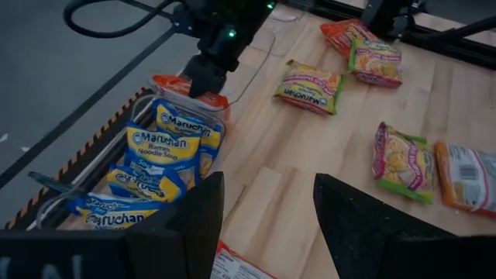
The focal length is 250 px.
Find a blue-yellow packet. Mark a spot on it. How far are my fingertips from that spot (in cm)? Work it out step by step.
Where the fingertips would meet: pixel (272, 185), depth ≈ 11.0 cm
Blue-yellow packet: pixel (132, 183), depth ≈ 36.4 cm
Forward = object depth − fingertip depth = 36.4 − 11.0 = 25.4 cm
Right of the fingertips ≈ -18.2 cm
Down from the fingertips ≈ 4.1 cm
Straight-line distance = √(forward² + right² + down²) = √(25.4² + (-18.2)² + 4.1²) = 31.5 cm
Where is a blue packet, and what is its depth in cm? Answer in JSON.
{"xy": [109, 212], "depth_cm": 32.4}
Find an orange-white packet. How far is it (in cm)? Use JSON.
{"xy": [233, 267], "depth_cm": 36.4}
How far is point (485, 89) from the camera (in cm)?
61.8
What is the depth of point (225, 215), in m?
0.434
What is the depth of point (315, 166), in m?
0.489
